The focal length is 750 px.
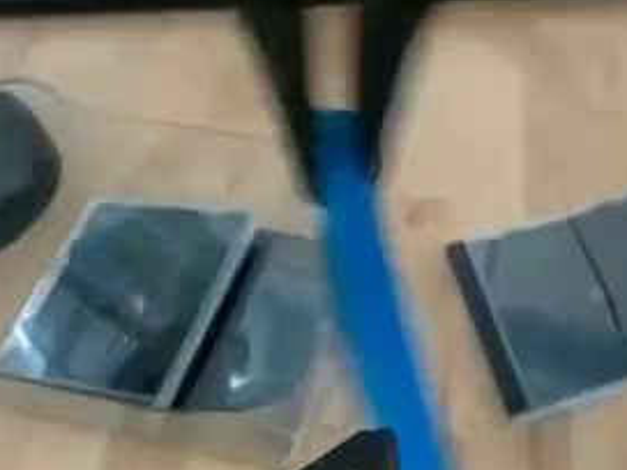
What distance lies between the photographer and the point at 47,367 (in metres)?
0.478

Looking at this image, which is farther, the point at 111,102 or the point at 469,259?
the point at 111,102

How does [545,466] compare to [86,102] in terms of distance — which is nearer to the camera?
[545,466]

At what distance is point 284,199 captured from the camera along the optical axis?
1.695 feet

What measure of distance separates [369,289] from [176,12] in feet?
1.734

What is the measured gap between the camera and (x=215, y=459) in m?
0.416

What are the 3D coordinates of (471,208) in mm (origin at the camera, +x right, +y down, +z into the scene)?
(102, -18, 479)

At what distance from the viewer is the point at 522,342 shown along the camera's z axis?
401 millimetres

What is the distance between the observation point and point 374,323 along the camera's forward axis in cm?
18.0

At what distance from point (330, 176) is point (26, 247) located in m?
0.386

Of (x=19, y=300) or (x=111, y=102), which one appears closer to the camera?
(x=19, y=300)

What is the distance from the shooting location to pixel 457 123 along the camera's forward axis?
0.527m

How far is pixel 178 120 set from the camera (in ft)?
1.922

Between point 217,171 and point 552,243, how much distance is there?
236 millimetres

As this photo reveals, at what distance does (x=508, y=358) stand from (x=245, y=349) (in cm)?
15.3

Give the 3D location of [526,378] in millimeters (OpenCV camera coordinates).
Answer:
(114, 78, 388)

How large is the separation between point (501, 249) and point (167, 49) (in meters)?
0.330

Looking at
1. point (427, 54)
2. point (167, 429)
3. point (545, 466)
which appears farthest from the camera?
point (427, 54)

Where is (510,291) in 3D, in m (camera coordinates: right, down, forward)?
(0.114, 0.032, 0.424)

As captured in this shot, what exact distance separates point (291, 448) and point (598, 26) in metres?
0.390

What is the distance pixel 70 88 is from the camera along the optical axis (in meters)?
0.631

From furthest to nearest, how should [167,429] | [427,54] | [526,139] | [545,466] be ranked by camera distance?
[427,54], [526,139], [167,429], [545,466]

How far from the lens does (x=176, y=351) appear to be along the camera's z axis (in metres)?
0.459
